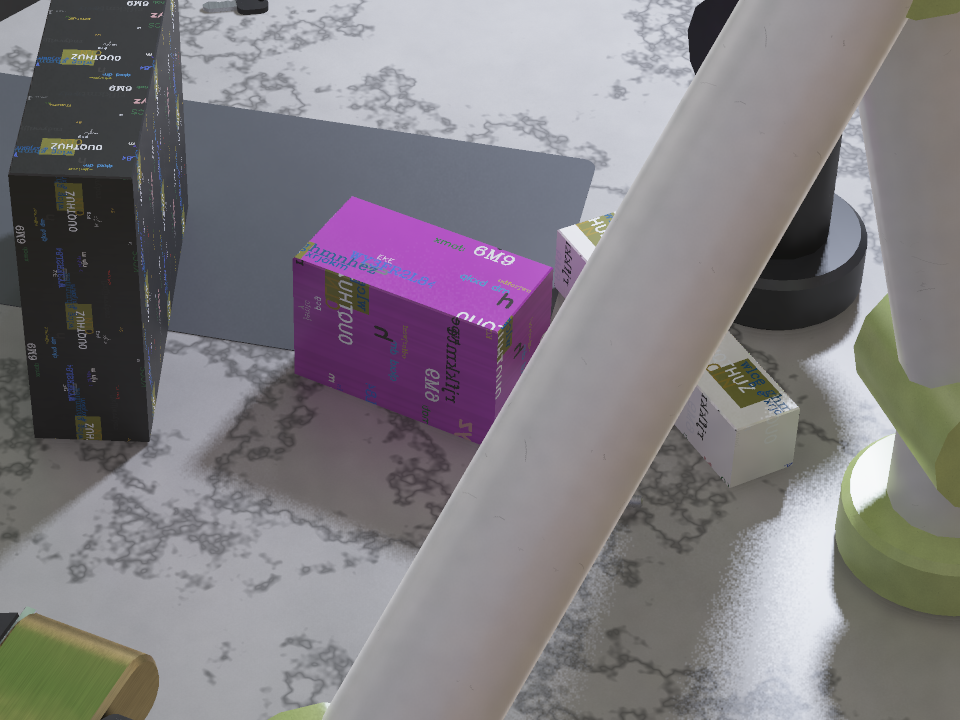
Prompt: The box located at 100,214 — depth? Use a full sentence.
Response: The box located at 100,214 is at a depth of 1.36 metres.

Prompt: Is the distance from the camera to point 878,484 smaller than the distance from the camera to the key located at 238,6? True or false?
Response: True

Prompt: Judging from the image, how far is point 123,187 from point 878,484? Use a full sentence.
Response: Taking depth into account, point 123,187 and point 878,484 are 0.39 metres apart.

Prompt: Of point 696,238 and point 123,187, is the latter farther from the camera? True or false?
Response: True

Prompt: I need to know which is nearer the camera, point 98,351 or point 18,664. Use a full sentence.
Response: Of point 98,351 and point 18,664, the one in front from the camera's view is point 18,664.

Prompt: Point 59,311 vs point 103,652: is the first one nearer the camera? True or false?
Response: False

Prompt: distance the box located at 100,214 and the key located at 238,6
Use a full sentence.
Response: The actual distance between the box located at 100,214 and the key located at 238,6 is close to 0.42 metres.

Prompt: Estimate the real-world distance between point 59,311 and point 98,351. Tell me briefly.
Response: distance from point 59,311 to point 98,351 is roughly 0.03 metres

